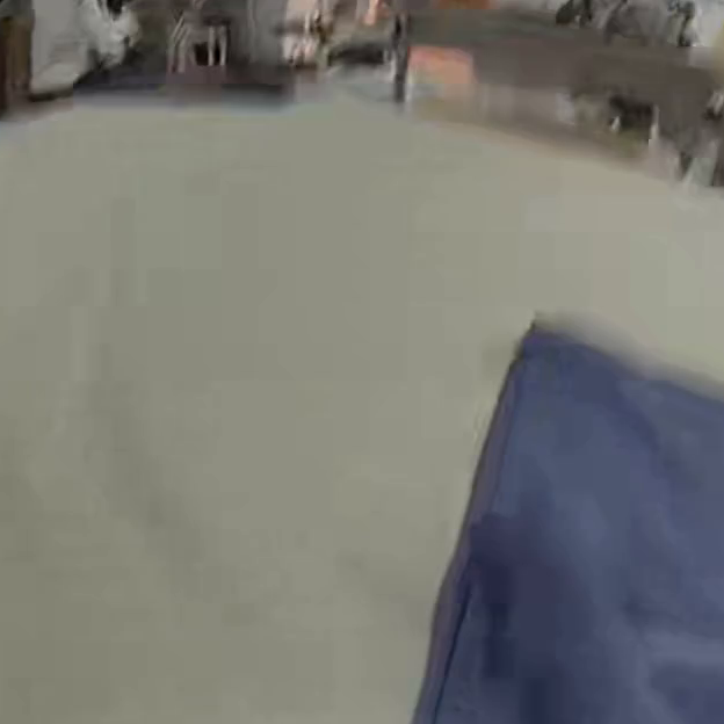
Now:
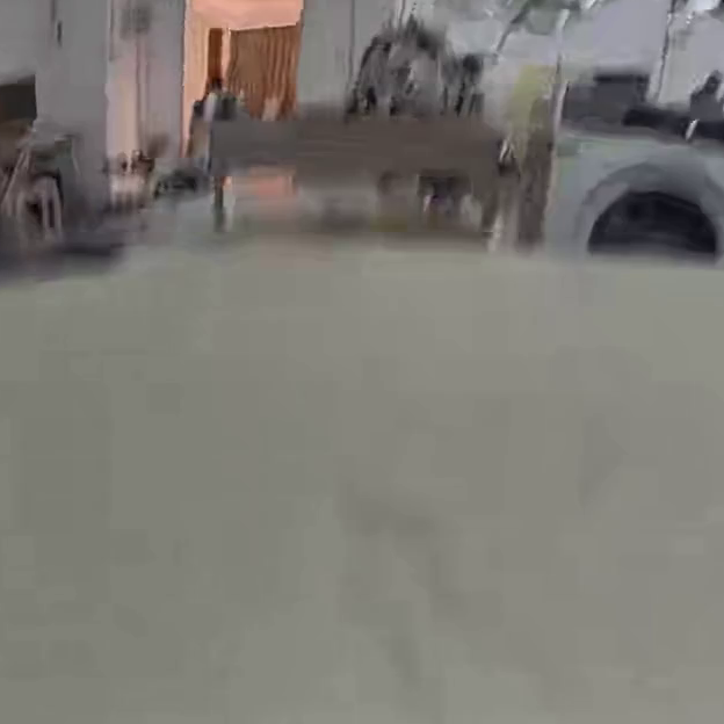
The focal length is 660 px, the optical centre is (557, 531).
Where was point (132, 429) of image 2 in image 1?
[275, 297]
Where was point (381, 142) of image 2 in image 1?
[576, 57]
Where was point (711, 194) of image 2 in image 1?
out of view
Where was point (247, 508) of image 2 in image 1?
[437, 458]
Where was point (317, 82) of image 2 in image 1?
out of view
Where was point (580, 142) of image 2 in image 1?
out of view
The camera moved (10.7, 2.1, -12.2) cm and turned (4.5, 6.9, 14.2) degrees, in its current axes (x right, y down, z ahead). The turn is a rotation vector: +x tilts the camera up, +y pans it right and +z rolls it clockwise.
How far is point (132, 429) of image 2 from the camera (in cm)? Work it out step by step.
In image 1: (275, 297)
Lens distortion: too large to triangulate
Estimated depth ≈ 42.6 cm
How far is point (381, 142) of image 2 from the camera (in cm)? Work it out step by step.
In image 1: (576, 57)
Lens distortion: too large to triangulate
Estimated depth ≈ 137.2 cm
